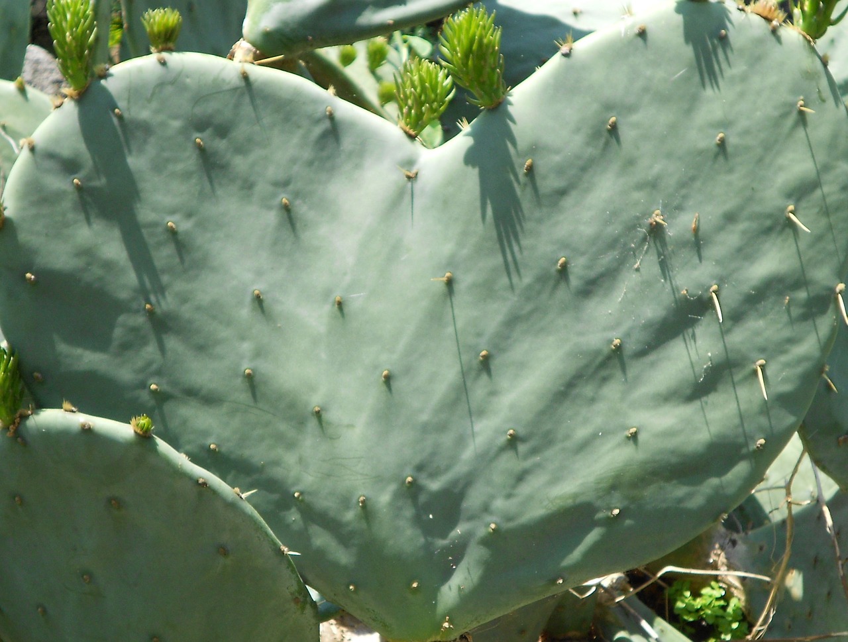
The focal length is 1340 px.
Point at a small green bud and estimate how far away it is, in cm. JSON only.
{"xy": [475, 55], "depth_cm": 60.3}
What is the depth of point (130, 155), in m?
0.632
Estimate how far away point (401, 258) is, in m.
0.634
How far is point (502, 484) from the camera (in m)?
0.634
